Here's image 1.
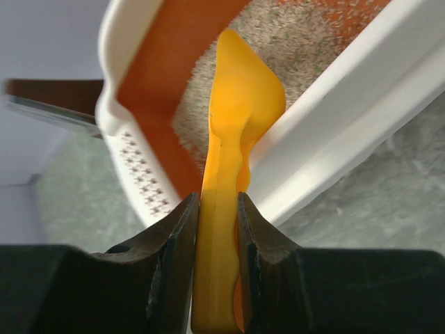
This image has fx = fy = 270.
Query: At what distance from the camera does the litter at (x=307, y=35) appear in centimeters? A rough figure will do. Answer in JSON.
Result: {"answer_cm": 32}
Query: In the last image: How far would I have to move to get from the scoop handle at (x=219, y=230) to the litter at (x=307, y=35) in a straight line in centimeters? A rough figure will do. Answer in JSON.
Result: {"answer_cm": 28}
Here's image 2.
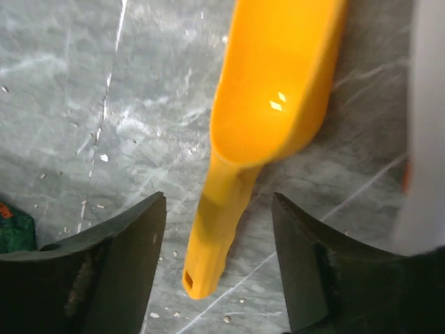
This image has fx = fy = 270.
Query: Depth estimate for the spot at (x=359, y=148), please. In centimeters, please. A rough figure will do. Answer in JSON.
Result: {"answer_cm": 17}
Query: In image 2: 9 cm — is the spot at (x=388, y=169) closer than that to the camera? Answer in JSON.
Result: {"answer": false}
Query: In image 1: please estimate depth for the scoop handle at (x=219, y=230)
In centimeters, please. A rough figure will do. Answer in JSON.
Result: {"answer_cm": 13}
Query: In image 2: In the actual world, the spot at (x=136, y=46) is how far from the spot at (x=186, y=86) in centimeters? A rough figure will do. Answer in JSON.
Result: {"answer_cm": 4}
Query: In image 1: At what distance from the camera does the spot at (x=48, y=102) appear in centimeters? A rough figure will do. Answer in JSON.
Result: {"answer_cm": 40}
